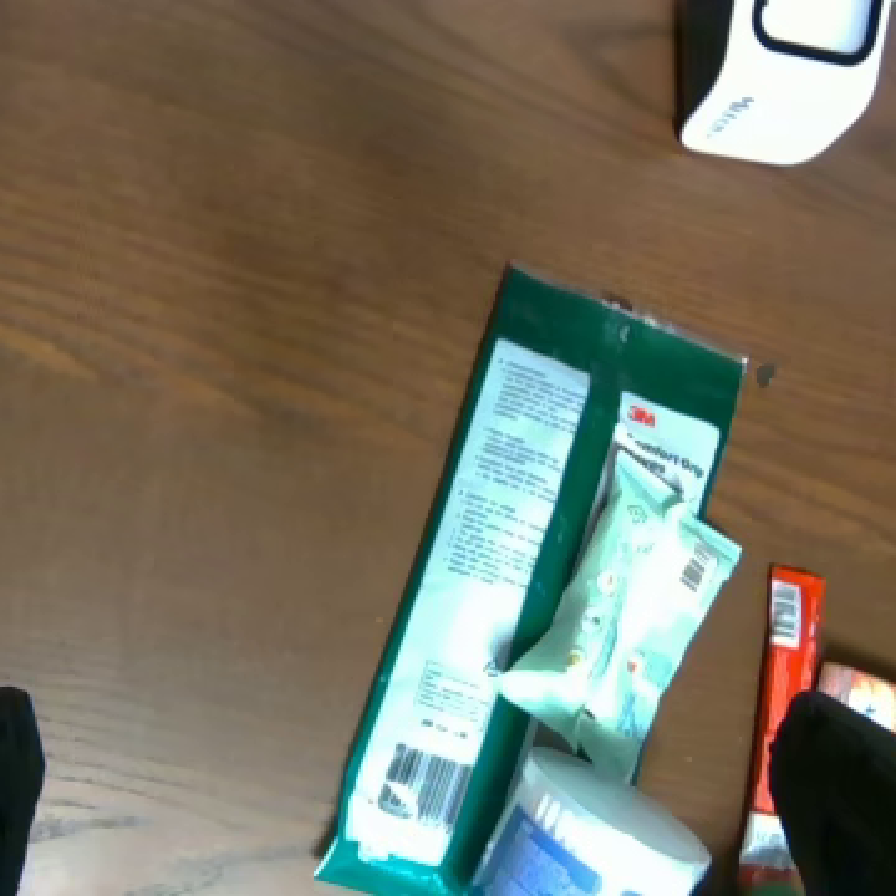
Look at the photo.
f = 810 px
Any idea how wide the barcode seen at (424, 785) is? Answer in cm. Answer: around 3.6 cm
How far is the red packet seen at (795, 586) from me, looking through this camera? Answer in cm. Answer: around 42.7 cm
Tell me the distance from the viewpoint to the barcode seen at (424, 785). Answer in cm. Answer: around 36.2 cm
